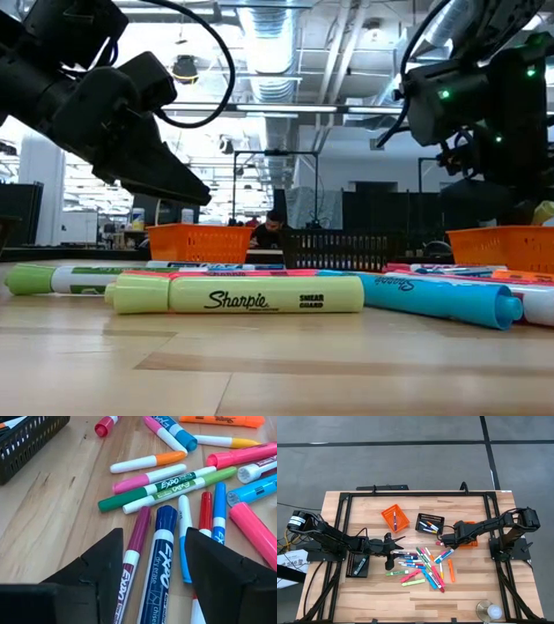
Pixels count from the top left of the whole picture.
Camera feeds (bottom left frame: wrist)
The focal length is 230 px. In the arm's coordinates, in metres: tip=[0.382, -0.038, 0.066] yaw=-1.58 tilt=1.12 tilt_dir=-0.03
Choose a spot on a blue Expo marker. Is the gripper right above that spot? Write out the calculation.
Blue Expo marker: pixel (163, 546)
Spot straight below the gripper: (147, 588)
Error right in the image ~ 0.013 m
Error up in the image ~ 0.032 m
Image right, in the arm's axes = (cos(yaw), sin(yaw)) = (cos(-1.58), sin(-1.58)) = (-0.009, -1.000)
Image up, in the arm's axes = (-sin(yaw), cos(yaw)) = (1.000, -0.009)
Move = error right * image right + error up * image up = 0.013 * (-0.009, -1.000) + 0.032 * (1.000, -0.009) = (0.032, -0.013) m
Target = tip + move = (0.382, -0.038) + (0.032, -0.013) = (0.414, -0.051) m
Length of the move = sqrt(0.032**2 + (-0.013)**2) = 0.035 m
Lined up (within 0.02 m)? 0.035 >= 0.02, so no
